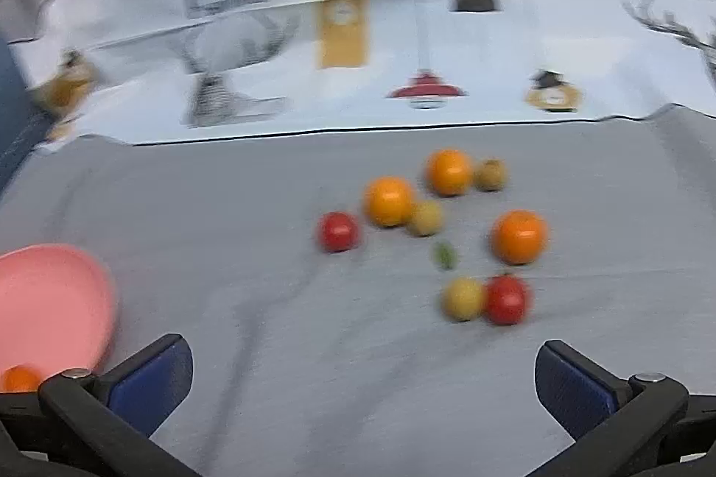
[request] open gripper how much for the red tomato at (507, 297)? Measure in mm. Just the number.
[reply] 29
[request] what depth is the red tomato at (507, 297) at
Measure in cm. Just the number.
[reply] 34.2
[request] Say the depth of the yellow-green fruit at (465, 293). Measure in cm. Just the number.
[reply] 35.4
